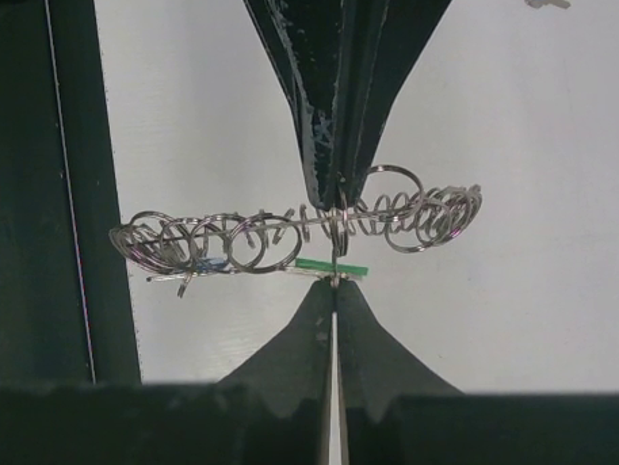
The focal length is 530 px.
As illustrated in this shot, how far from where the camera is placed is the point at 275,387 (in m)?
0.079

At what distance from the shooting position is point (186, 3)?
0.457m

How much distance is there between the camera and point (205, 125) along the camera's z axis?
1.489 ft

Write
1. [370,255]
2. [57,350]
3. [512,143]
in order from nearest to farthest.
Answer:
[57,350] → [370,255] → [512,143]

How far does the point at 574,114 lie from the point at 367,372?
53.8 cm

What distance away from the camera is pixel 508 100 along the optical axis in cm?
51.4

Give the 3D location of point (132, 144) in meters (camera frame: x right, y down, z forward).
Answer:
(-0.145, -0.072, 0.442)

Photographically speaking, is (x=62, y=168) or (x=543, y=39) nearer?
(x=62, y=168)

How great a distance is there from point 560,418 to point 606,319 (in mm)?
574

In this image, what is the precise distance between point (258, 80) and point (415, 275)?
22.4cm

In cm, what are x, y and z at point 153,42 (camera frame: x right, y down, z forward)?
(-13.1, -16.0, 45.0)

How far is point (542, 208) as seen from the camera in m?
0.515

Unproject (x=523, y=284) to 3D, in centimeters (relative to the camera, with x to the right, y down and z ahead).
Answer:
(21.0, 5.0, 50.6)

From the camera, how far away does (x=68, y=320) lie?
16.64 inches

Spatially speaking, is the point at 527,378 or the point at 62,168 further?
the point at 527,378

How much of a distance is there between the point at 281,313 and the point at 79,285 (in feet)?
0.535

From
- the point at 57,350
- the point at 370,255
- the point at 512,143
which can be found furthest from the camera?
the point at 512,143

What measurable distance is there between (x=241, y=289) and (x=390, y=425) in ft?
1.377

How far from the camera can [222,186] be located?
45.4 cm

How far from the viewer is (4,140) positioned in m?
0.419

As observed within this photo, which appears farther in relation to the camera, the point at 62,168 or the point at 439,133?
the point at 439,133

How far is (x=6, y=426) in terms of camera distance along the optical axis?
0.033 metres

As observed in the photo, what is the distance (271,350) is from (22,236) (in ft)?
1.272
